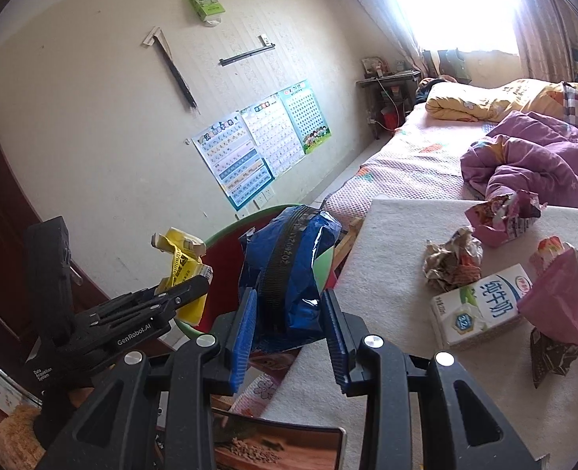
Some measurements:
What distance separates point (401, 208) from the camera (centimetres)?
35.5 centimetres

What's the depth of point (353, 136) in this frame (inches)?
93.4 inches

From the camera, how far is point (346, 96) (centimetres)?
219.0 centimetres

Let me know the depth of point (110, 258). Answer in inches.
44.3 inches

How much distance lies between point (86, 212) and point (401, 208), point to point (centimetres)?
144.0 centimetres

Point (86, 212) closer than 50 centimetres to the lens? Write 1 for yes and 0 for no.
0

